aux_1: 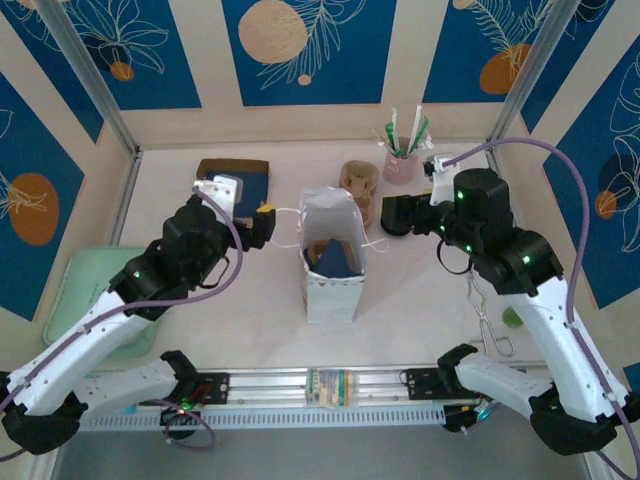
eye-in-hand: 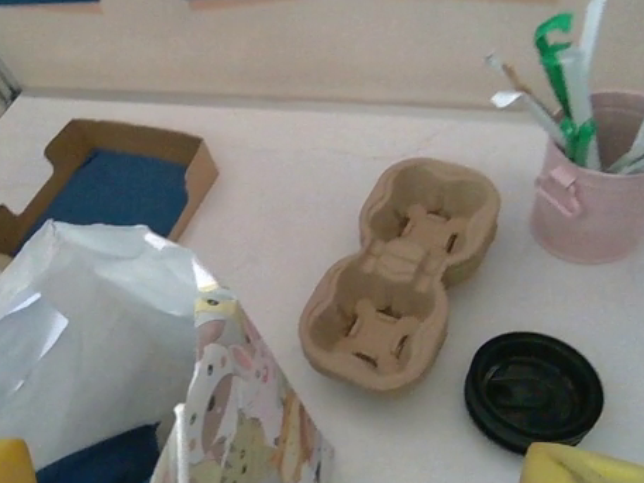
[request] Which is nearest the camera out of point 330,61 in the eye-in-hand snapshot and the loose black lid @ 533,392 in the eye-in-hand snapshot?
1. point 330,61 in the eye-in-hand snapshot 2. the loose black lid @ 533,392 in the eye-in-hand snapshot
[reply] 2.
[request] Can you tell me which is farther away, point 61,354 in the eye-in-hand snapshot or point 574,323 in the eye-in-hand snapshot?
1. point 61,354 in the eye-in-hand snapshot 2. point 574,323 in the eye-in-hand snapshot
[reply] 2.
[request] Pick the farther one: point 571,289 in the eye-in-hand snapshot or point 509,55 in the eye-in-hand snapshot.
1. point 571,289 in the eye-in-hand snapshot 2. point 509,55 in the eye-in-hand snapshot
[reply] 2.
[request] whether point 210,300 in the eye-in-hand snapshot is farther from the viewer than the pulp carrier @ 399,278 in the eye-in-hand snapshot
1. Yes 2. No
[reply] 2.
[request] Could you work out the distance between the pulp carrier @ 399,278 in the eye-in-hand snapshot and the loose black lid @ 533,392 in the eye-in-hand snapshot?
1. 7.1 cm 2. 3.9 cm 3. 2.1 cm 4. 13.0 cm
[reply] 4.
